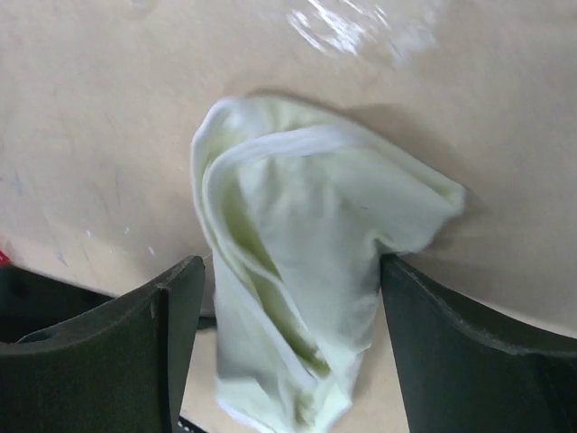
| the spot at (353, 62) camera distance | 4.7 inches |
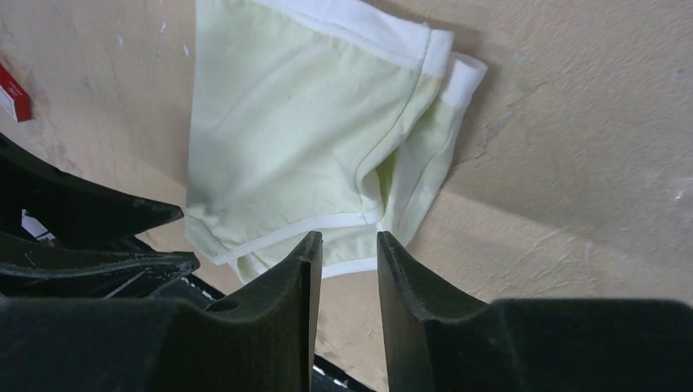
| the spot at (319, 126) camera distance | 6.5 inches |
